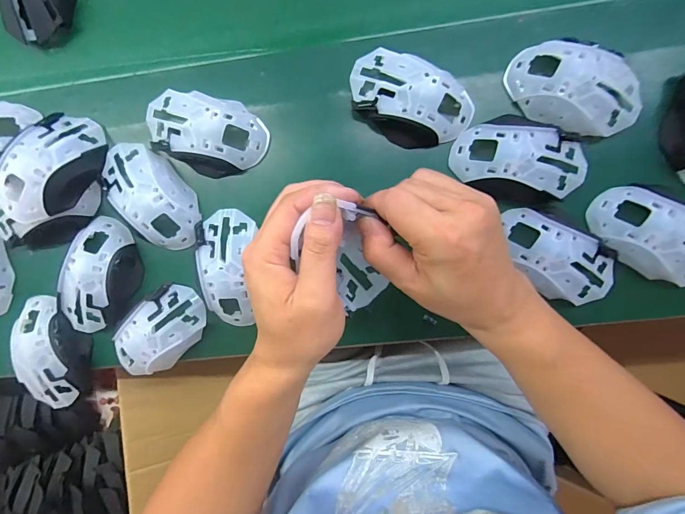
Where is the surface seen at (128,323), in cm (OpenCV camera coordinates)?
(-21.0, 6.5, 36.6)

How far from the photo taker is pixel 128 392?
19.53 inches

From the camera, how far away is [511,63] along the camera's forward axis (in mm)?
353

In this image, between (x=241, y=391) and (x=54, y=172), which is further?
(x=54, y=172)

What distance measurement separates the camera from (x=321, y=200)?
22.6 centimetres

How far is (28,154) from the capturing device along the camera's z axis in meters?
0.343

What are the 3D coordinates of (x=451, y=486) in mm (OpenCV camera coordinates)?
(95, 198, 323)

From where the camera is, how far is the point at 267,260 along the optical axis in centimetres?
23.4

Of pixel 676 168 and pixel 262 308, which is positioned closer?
pixel 262 308

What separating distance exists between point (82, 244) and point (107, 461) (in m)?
0.393

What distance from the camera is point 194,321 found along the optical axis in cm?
37.7

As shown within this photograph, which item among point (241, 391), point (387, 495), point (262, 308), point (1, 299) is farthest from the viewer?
point (1, 299)

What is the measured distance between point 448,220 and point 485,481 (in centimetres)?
24.2

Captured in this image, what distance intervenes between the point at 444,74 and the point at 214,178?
0.244 meters

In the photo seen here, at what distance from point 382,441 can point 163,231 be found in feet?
0.957

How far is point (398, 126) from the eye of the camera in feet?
1.206

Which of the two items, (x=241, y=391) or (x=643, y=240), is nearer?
(x=241, y=391)

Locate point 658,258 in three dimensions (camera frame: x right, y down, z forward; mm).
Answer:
(282, 2, 333)

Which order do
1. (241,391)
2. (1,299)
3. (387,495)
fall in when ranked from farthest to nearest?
(1,299) → (387,495) → (241,391)

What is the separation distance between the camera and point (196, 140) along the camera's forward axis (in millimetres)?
350

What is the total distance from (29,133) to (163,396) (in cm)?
34.8

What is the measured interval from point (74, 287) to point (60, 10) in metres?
0.279

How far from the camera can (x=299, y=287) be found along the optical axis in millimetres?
228
